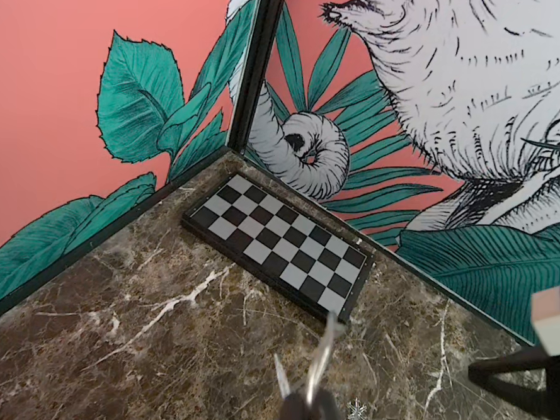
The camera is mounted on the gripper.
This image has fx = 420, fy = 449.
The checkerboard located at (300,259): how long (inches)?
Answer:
It's about 10.7 inches long.
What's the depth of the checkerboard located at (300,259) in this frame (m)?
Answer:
Somewhere near 0.644 meters.
